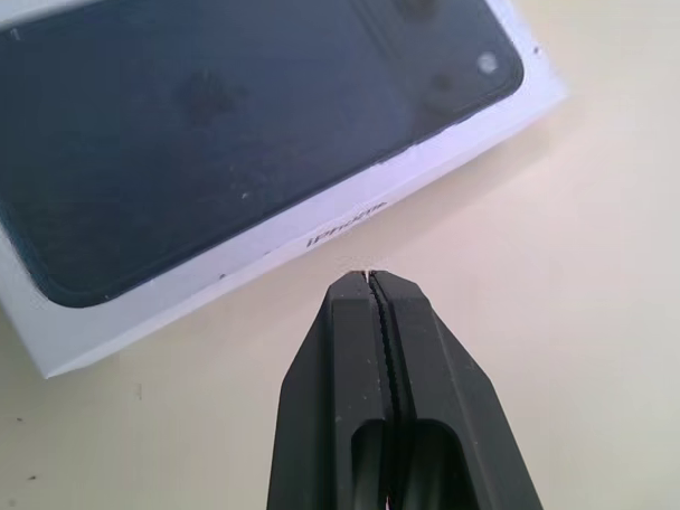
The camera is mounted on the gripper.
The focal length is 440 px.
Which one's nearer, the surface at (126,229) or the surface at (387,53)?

the surface at (126,229)

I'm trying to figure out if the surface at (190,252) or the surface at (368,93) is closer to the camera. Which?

the surface at (190,252)

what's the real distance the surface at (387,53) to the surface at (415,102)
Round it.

2 cm

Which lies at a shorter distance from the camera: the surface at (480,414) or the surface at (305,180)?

the surface at (480,414)

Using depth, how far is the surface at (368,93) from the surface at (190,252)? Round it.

7 cm

